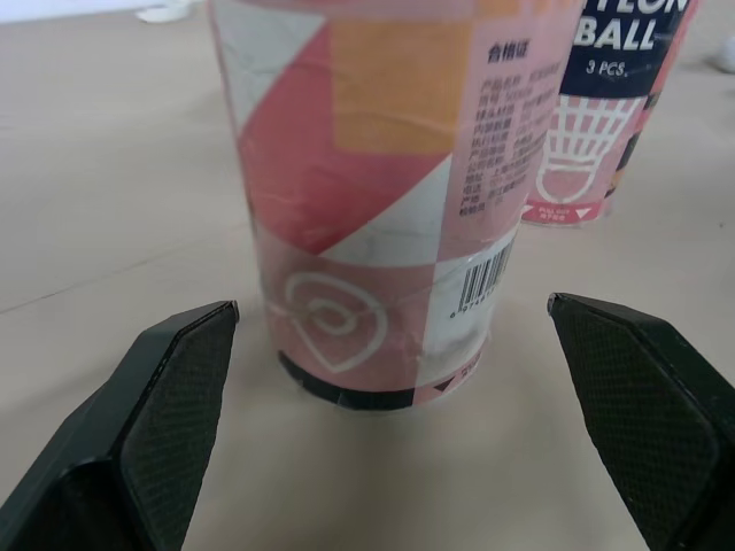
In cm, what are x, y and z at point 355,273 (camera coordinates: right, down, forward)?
(-0.2, 0.0, 8.6)

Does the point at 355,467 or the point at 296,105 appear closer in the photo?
the point at 296,105

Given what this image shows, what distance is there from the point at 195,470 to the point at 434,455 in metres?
0.054

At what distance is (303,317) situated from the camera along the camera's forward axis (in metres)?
0.100

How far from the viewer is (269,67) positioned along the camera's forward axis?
6.6 centimetres

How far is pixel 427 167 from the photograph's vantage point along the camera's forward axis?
0.071 meters

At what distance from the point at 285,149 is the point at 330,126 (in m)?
0.010

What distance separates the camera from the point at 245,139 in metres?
0.080

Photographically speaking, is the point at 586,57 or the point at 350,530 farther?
the point at 586,57

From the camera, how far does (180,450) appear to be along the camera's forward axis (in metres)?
0.070

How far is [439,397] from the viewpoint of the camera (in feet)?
0.381

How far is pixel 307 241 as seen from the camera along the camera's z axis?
0.085 meters

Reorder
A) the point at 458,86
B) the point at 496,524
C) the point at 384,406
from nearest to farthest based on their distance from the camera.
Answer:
the point at 458,86 → the point at 496,524 → the point at 384,406

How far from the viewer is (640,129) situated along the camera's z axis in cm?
15.8

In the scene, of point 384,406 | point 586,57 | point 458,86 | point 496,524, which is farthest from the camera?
point 586,57

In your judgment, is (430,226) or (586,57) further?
(586,57)

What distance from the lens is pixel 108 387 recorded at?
0.064m

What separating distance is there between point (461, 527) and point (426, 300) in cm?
4.6

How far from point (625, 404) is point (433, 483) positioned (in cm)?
4.5

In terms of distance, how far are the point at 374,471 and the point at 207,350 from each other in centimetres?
4.7

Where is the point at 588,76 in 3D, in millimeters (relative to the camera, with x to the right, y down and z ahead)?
(69, -62, 140)

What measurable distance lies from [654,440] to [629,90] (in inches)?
4.72

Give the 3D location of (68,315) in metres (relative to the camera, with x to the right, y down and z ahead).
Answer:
(-0.090, 0.012, 0.135)
